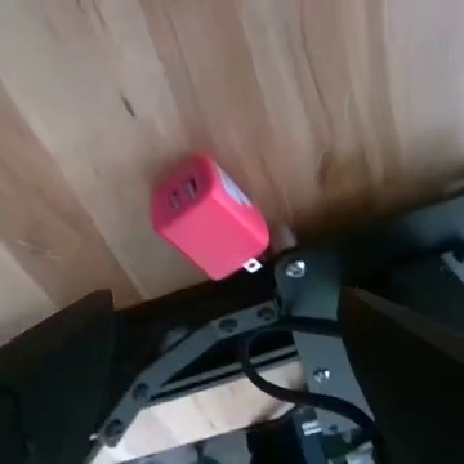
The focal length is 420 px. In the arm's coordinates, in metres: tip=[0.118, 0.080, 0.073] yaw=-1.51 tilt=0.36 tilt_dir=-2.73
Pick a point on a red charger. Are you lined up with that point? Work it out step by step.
Red charger: pixel (208, 219)
Spot straight below the gripper: (193, 140)
Gap right in the image ≈ 0.002 m
Gap up in the image ≈ -0.017 m
Image right, in the arm's axes = (cos(yaw), sin(yaw)) = (cos(-1.51), sin(-1.51)) = (0.061, -0.998)
Image up, in the arm's axes = (-sin(yaw), cos(yaw)) = (0.998, 0.061)
Move = gap right × image right + gap up × image up = 0.002 × (0.061, -0.998) + (-0.017) × (0.998, 0.061) = (-0.017, -0.003) m
Target = tip + move = (0.118, 0.080) + (-0.017, -0.003) = (0.101, 0.077) m
Length of the move = √((-0.017)² + (-0.003)²) = 0.017 m
Lined up (within 0.02 m)? 0.017 < 0.02, so yes
